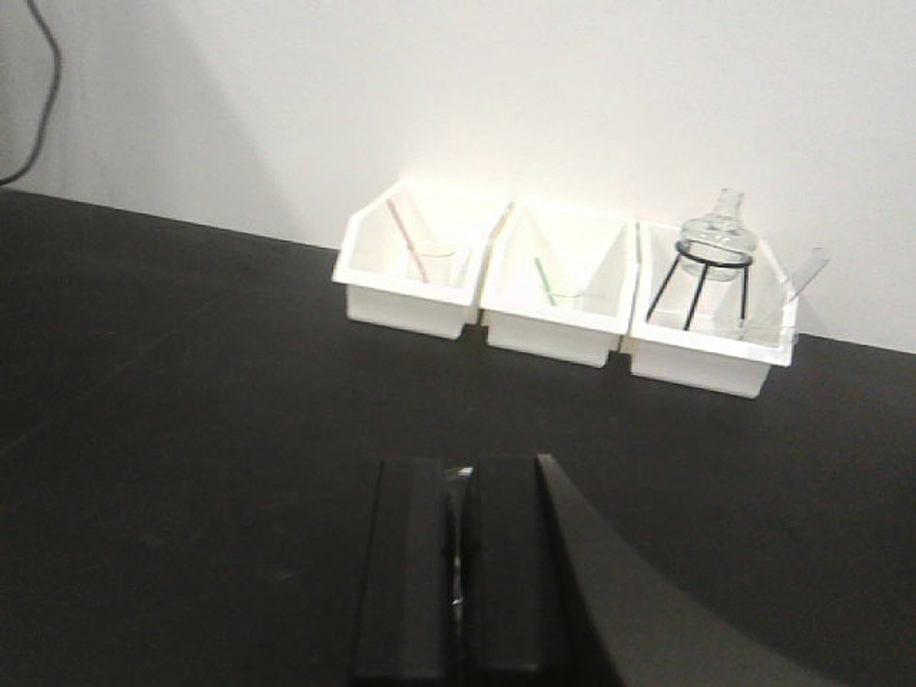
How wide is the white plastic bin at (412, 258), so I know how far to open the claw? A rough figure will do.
15 cm
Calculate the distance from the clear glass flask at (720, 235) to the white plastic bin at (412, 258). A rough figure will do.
33 cm
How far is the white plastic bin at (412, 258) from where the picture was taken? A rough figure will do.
80 cm
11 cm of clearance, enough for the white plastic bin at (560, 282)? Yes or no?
No
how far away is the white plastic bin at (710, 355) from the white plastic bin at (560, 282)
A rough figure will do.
25 cm
